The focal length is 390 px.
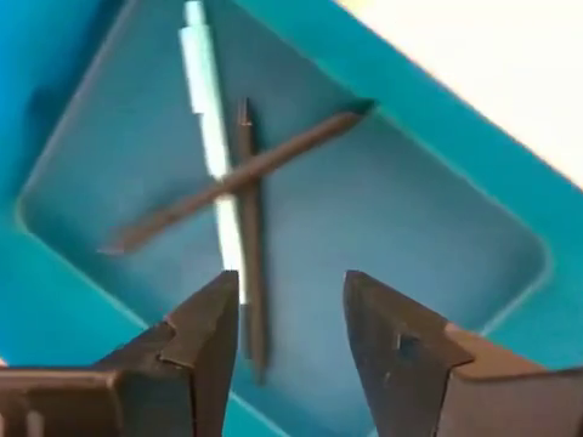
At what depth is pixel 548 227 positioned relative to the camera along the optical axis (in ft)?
0.606

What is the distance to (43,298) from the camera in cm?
19.1

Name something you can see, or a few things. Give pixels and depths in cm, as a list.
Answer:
- pale stick (209, 134): 19.2 cm

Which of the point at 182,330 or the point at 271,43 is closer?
the point at 182,330

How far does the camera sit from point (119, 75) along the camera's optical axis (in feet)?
0.636

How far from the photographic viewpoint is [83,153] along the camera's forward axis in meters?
0.203

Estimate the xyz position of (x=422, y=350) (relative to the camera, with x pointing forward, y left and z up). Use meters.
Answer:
(0.068, -0.022, -0.022)

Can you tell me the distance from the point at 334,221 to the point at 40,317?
151mm

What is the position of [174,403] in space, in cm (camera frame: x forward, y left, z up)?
(4.6, 1.4, -2.2)

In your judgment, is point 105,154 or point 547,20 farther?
point 105,154

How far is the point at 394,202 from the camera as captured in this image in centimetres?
19.1

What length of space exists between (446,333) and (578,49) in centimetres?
16.4

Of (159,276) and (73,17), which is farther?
(159,276)

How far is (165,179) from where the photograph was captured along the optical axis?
201 mm

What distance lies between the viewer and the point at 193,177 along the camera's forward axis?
0.199 m

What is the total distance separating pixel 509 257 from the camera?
191mm

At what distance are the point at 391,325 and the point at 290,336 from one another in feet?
0.455

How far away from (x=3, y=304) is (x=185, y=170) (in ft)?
0.350
